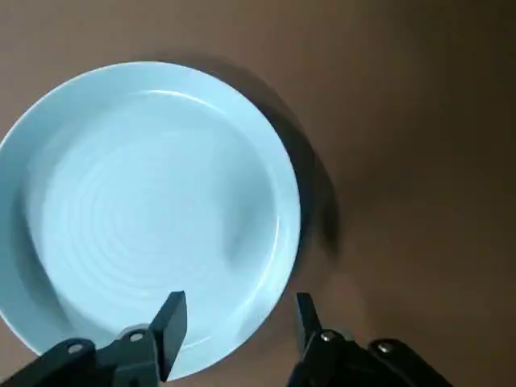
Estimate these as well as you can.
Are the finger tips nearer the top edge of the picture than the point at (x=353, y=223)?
no
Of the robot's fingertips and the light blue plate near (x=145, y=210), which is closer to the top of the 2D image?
the light blue plate near (x=145, y=210)
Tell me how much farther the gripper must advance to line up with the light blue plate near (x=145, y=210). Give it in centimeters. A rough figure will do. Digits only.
4
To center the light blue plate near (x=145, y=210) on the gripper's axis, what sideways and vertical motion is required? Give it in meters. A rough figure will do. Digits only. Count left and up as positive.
[0.06, 0.04]
